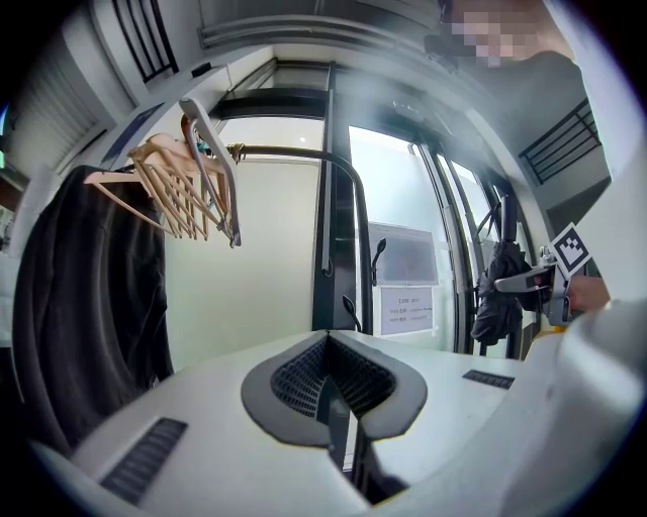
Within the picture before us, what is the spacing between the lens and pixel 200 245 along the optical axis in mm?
584

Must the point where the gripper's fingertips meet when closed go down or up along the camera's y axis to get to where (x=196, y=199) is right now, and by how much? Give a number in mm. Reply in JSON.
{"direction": "up", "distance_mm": 172}

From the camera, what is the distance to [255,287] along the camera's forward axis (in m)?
0.578

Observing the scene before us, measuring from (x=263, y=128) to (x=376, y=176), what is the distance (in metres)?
0.885

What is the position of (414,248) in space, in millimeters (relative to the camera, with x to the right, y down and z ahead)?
(455, -44, 709)

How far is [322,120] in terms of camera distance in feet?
3.115

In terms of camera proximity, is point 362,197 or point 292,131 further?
point 292,131

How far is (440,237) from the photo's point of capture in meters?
0.756

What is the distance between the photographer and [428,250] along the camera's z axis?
0.719m

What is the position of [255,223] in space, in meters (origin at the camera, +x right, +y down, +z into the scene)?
(-0.319, -0.154, 0.650)

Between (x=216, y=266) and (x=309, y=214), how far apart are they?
476mm

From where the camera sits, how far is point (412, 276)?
2.200 ft

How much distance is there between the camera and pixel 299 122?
0.918 m

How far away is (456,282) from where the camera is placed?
2.173ft

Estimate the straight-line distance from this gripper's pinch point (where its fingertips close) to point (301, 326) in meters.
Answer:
0.507

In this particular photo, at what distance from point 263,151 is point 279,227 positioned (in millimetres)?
345

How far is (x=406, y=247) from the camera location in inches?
27.66

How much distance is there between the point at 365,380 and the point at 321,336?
3.9 cm

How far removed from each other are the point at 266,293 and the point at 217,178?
17.14 inches

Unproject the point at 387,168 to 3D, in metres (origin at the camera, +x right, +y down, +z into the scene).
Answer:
(0.389, -0.559, 0.833)

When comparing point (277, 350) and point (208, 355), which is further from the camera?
point (208, 355)

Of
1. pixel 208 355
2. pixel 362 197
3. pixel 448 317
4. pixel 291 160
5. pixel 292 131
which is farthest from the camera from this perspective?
pixel 292 131

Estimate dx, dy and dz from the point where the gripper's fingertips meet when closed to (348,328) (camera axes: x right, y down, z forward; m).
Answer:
(0.082, 0.226, 0.450)

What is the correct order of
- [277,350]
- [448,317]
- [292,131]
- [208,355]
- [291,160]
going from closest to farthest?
[277,350]
[208,355]
[448,317]
[291,160]
[292,131]

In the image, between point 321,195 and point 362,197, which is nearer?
point 362,197

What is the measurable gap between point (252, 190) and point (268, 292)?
517mm

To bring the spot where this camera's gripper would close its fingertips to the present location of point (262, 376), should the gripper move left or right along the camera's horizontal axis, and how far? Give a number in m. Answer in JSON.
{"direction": "left", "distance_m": 0.036}
